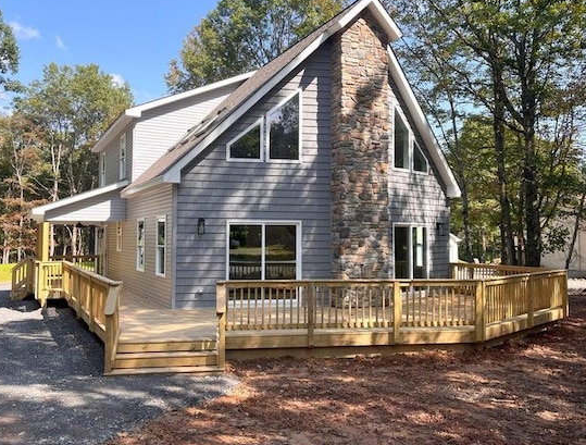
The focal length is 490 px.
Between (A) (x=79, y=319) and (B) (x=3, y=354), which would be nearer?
(B) (x=3, y=354)

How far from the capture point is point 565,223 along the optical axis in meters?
27.8

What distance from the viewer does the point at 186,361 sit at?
733cm

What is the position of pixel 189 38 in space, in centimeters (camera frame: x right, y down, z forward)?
(-737, -1311, 3456)

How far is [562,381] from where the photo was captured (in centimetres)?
750

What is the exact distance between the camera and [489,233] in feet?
110

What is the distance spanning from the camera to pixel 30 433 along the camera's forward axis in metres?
4.95

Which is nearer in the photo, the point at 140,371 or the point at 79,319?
the point at 140,371

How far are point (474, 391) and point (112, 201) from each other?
11453 millimetres

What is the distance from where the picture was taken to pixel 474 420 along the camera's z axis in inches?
223

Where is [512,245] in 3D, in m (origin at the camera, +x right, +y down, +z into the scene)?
(8.01, 0.83, 17.89)

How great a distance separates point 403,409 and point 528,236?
39.8 feet

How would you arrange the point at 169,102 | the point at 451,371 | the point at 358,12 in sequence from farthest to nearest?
the point at 169,102, the point at 358,12, the point at 451,371

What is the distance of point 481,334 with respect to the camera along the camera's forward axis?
8597 millimetres

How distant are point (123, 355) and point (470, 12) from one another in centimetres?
1515

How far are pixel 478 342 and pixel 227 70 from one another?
90.4 ft

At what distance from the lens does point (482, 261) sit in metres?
32.9

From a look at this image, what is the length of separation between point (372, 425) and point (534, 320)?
20.7 ft

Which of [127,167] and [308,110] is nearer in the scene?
[308,110]

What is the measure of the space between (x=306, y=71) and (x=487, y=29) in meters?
8.32

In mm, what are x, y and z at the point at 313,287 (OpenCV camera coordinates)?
(343, 1084, 8165)

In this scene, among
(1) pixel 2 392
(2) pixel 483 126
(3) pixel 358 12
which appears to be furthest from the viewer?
(2) pixel 483 126

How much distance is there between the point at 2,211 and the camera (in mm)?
38081
